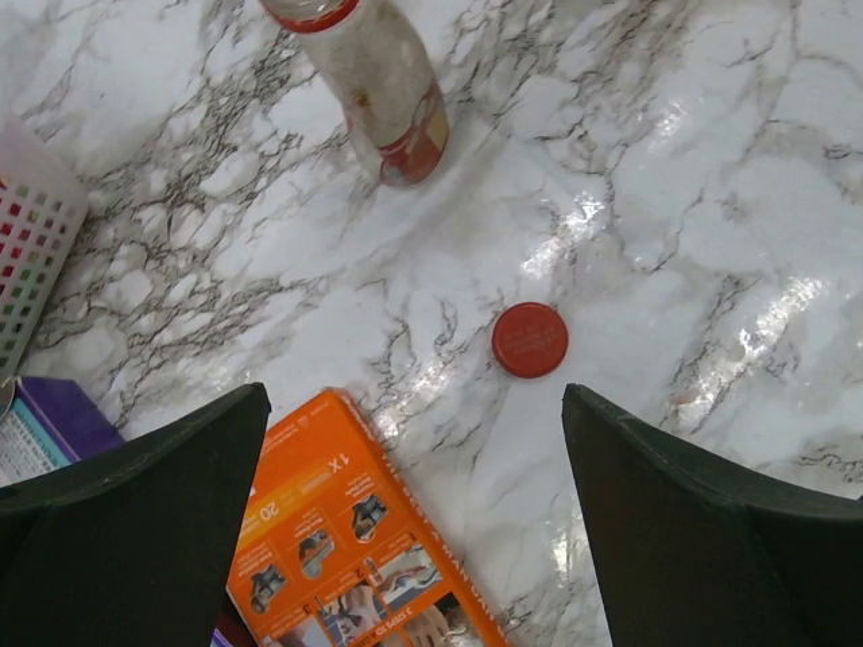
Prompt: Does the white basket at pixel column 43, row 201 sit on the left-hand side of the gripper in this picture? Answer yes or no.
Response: Yes

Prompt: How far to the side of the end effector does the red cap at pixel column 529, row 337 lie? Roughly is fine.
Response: Right: 6 cm

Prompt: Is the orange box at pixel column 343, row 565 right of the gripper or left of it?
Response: Left

